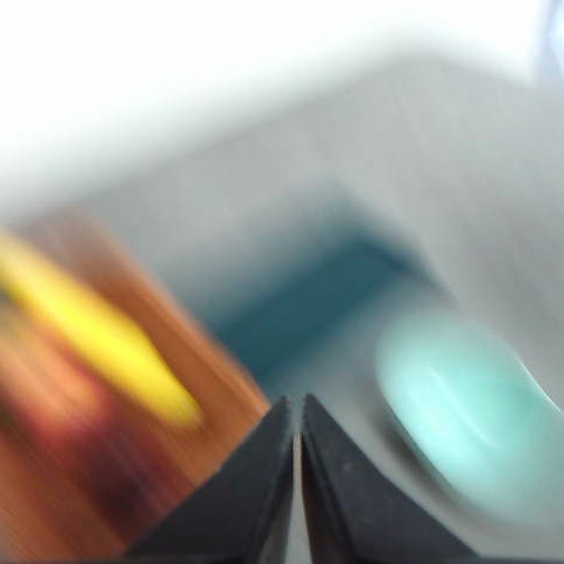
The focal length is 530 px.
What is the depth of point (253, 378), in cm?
47.5
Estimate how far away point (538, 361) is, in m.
0.50
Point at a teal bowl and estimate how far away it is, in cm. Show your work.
Position in the image: (477, 411)
Edge pixels: (394, 322), (556, 513)
Apparent size = √((556 - 394)² + (513 - 322)²) = 250 px
Physical size ≈ 20.9 cm
Depth = focal length × physical size / apparent size = 530 × 20.9 / 250 = 44.3 cm
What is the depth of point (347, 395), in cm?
47.1
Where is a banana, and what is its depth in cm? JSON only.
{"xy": [91, 330], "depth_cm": 45.1}
